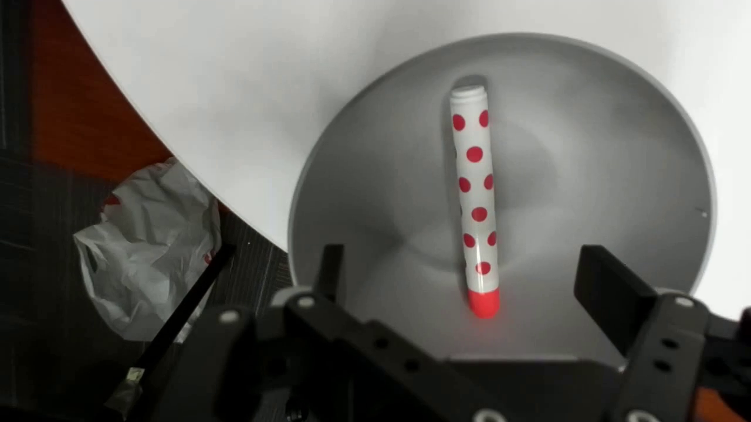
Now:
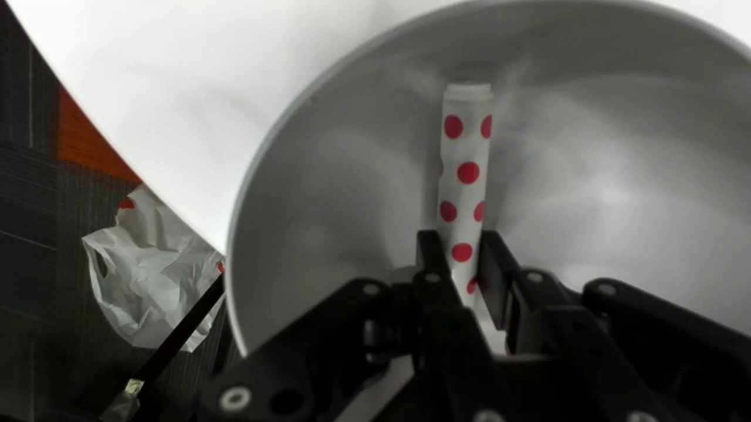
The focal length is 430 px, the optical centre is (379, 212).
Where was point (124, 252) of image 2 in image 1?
[114, 247]
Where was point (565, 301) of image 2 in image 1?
on the gripper
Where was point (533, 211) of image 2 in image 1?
[505, 186]
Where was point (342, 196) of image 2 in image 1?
[362, 178]
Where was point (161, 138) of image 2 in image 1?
[208, 137]
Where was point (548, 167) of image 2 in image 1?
[515, 151]
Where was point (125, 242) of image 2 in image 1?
[116, 237]
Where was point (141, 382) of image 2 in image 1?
[141, 370]
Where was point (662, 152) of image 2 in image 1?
[597, 138]
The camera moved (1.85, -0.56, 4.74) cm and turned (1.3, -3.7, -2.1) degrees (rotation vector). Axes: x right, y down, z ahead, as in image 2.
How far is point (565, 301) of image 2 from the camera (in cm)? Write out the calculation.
Same point in image 1: it moves with the camera, so can't triangulate
Estimated depth ≈ 11.5 cm
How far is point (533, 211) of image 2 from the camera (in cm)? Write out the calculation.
Same point in image 1: (505, 186)
Lens distortion: small
Corrected for the turn = (505, 186) rotated by (-1.3, 3.7, 2.1) degrees = (536, 201)
Disparity in y = 201 − 211 = -10 px
Pixels from centre = 201 − 212 = -11 px
Depth = (focal length × move down − pixels from centre × move ahead) / disparity = (430 × (-0.56) − (-11) × 4.74) / (-10) = (-240.8 − (-52.14)) / (-10) = -188.66 / (-10) = 18.9 cm
